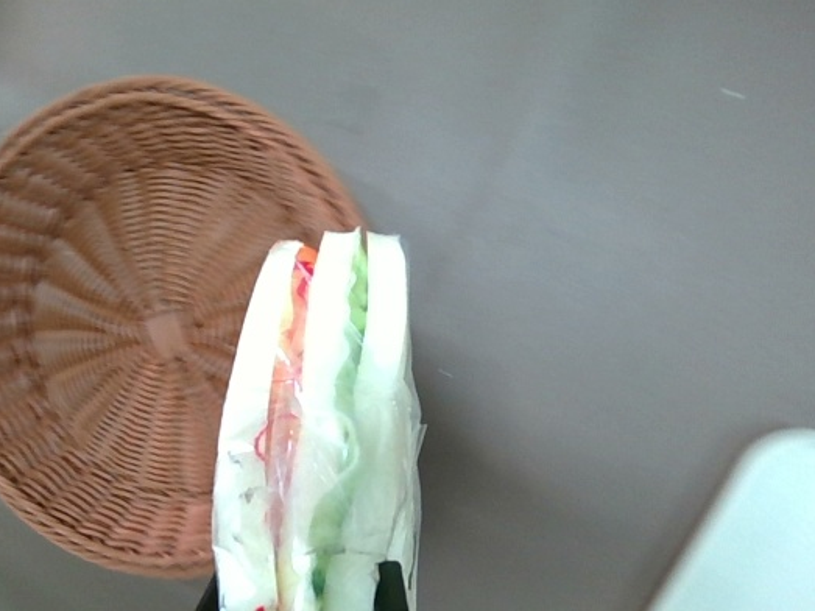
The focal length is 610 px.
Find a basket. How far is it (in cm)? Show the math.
Position in the image: (112, 236)
Opposite edges: (25, 520), (212, 88)
Apparent span = √((212 - 25)² + (520 - 88)²) = 471 px
True span ≈ 28.7 cm
Distance from the camera = focal length · true span / apparent span = 610 · 28.7 / 471 = 37.2 cm
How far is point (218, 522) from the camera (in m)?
0.128
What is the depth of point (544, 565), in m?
0.375
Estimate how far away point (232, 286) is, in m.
0.387
